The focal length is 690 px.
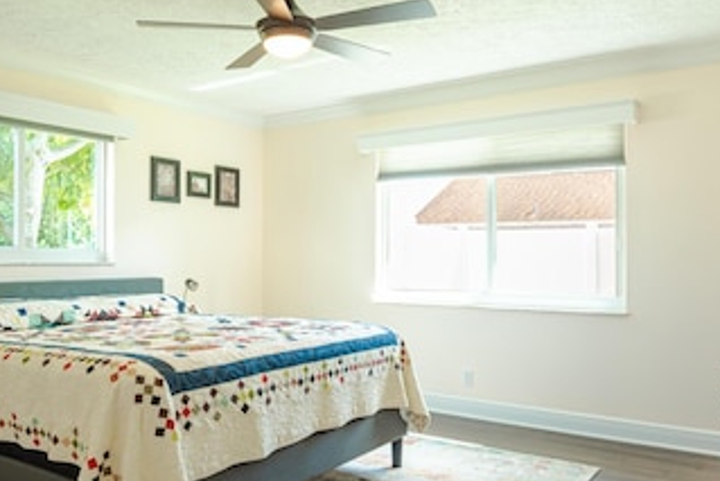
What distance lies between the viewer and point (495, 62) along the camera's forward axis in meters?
4.72

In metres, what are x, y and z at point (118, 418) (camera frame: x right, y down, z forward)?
(-0.85, 0.62, 2.32)

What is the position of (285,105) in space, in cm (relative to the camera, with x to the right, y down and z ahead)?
(-65, -113, 577)

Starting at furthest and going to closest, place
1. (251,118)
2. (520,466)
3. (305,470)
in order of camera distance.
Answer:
(251,118) → (520,466) → (305,470)

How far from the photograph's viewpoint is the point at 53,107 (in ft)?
14.3

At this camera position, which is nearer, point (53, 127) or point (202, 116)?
point (53, 127)

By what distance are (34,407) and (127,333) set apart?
96cm

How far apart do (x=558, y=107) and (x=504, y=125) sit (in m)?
0.37

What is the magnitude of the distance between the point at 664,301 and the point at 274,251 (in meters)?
3.15

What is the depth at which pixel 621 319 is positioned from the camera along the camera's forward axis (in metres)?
4.70

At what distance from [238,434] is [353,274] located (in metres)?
3.20

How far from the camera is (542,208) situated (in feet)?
16.7

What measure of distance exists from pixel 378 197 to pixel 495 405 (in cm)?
185

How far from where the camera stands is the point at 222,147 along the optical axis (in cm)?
585

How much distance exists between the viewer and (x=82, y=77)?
4.64 meters

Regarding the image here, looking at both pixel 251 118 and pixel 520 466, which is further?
pixel 251 118

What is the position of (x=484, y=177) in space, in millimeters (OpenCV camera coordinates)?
(896, -466, 5304)

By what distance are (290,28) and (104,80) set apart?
2.36 metres

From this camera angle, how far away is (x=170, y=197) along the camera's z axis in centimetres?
531

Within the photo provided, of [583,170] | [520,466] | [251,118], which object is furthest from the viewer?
[251,118]

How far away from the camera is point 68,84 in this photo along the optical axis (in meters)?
4.57

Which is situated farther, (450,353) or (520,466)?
(450,353)

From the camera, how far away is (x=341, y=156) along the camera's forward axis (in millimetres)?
5868
